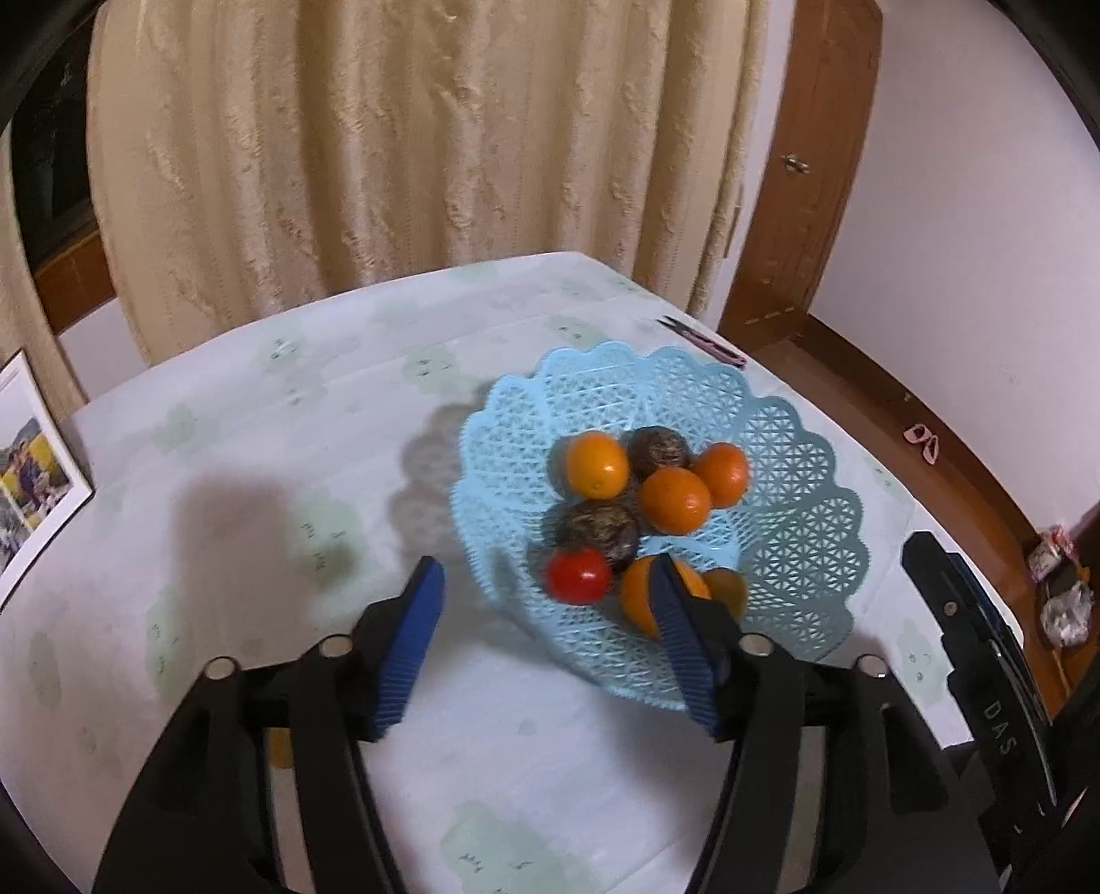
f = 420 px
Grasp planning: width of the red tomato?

I'd put it at 1.2 inches.

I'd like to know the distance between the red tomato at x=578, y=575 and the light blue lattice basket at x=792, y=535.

Approximately 5.2 inches.

